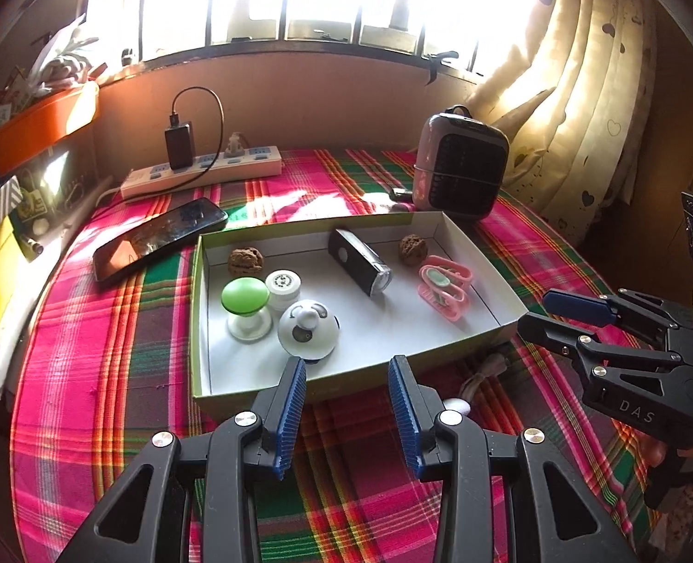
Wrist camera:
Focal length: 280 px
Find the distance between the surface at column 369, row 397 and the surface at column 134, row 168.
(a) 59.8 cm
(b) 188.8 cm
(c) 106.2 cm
a
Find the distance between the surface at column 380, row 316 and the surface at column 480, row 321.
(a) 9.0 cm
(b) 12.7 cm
a
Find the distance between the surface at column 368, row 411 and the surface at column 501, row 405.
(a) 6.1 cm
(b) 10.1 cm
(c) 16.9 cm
b
